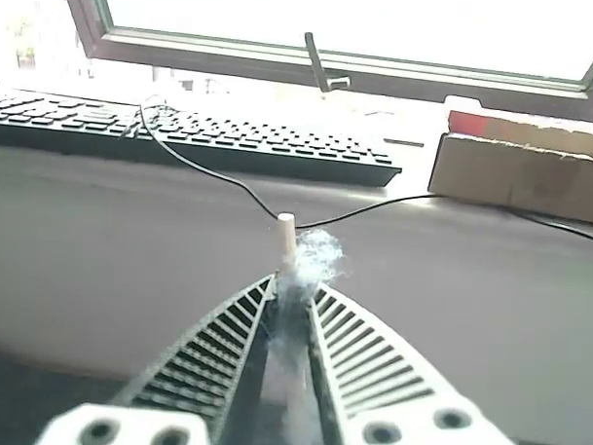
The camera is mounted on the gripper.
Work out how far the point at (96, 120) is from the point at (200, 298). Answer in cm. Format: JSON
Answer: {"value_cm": 20.2}
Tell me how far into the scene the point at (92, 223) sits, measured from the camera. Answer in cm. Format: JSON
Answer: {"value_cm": 43.8}
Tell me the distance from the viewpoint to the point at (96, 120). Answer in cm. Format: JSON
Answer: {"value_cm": 35.9}
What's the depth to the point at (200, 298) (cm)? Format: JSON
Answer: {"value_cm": 46.3}
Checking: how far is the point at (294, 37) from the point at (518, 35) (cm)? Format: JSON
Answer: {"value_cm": 33.2}
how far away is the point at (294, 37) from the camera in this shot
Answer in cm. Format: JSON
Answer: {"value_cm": 67.9}
